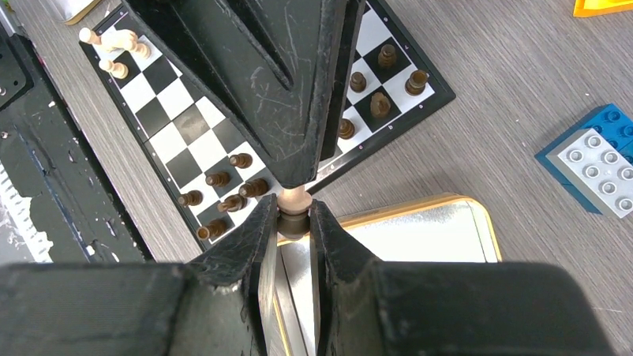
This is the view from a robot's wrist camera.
Question: do i go right to grab the chessboard near 190,139? Answer in JSON.
Answer: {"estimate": false}

Question: from the fingertips, is the dark pawn near 255,188 under 0.07 m away
Answer in JSON.
Answer: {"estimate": false}

Question: How far off is the orange triangle near 601,0 from the hand's fingertips in metres? Answer in JSON.
Answer: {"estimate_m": 0.319}

Question: Robot self-check: advance 0.4 m in gripper direction; still short of the chessboard near 190,139? Answer in JSON.
Answer: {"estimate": false}

